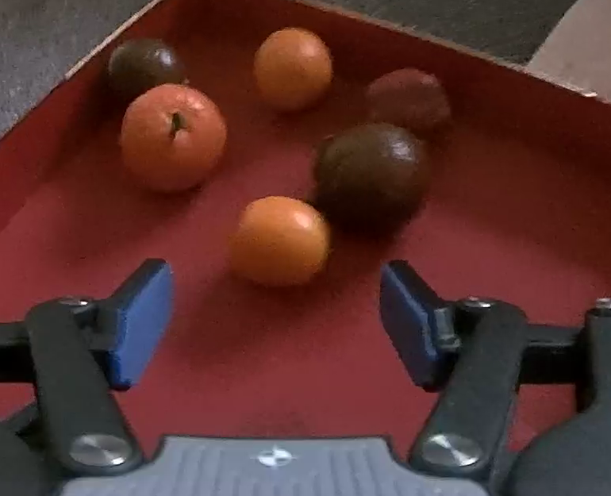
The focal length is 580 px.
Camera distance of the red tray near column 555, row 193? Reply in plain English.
The camera sees the red tray near column 555, row 193 at a depth of 8.3 inches.
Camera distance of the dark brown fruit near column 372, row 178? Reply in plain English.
The camera sees the dark brown fruit near column 372, row 178 at a depth of 7.6 inches.
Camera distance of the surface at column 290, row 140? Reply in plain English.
The camera sees the surface at column 290, row 140 at a depth of 9.4 inches.
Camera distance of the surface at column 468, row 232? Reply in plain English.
The camera sees the surface at column 468, row 232 at a depth of 8.2 inches.
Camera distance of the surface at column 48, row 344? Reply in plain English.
The camera sees the surface at column 48, row 344 at a depth of 3.2 inches.
